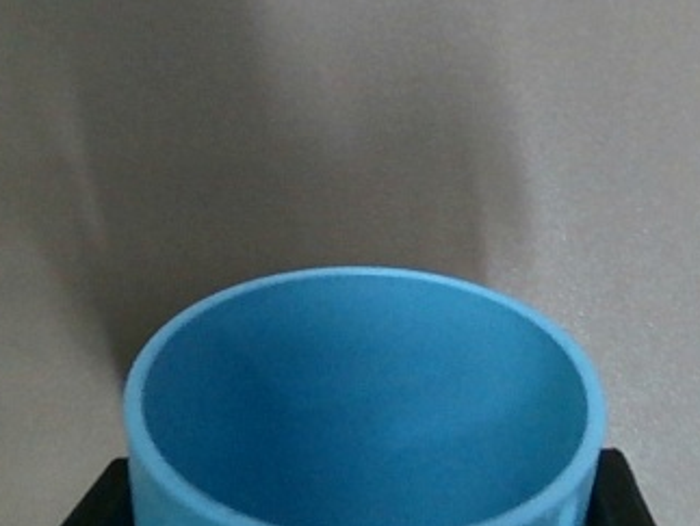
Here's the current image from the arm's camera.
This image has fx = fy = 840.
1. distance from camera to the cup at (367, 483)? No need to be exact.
Depth: 18 centimeters.
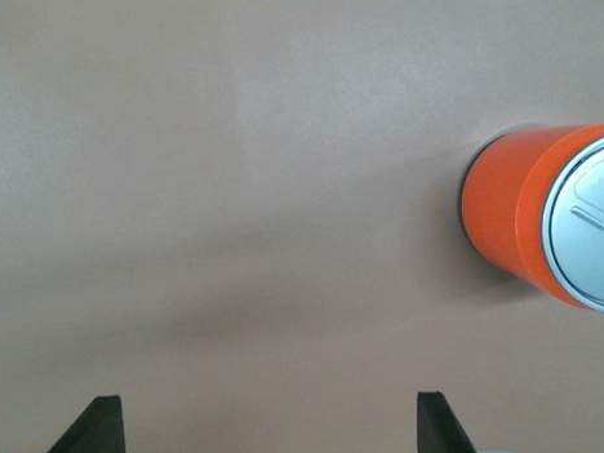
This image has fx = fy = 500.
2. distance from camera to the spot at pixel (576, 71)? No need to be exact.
Depth: 61 centimeters.
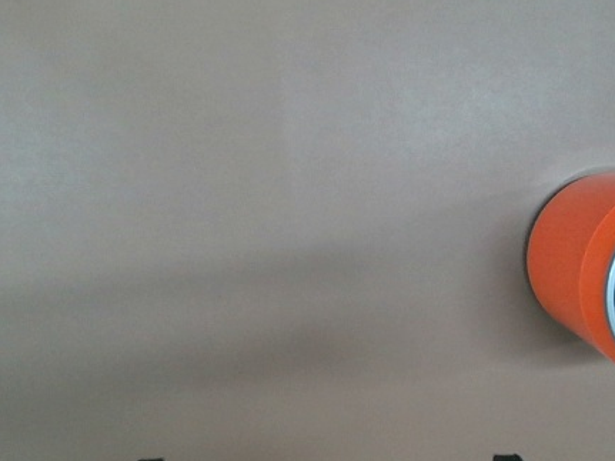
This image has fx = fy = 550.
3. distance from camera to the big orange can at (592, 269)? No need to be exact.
Depth: 43 centimeters.
